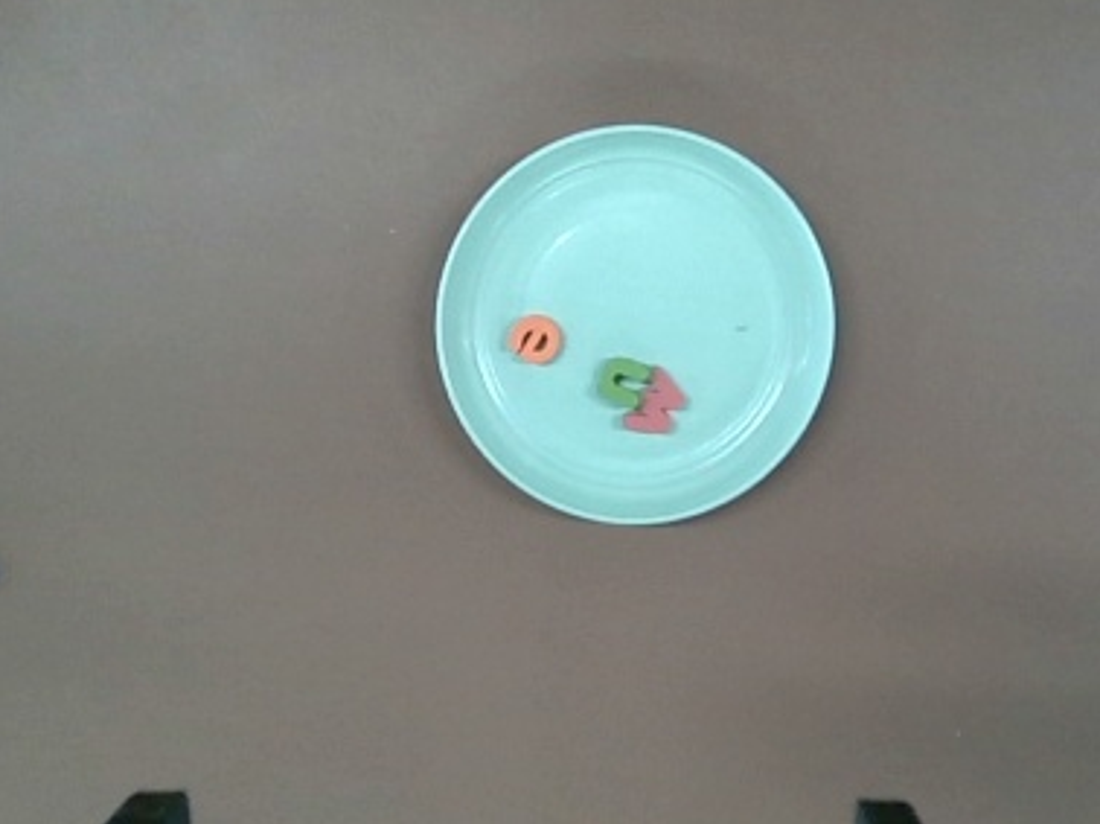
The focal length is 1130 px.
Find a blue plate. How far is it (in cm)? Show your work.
Position in the image: (667, 257)
Opposite edges: (437, 324), (833, 324)
Size in the image = 833 - 437 = 396 px
Real size ≈ 19.8 cm
Distance from the camera = focal length · real size / size in the image = 1130 · 19.8 / 396 = 56.5 cm
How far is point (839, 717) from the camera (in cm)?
61.0
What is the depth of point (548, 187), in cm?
56.8
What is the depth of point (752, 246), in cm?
57.2
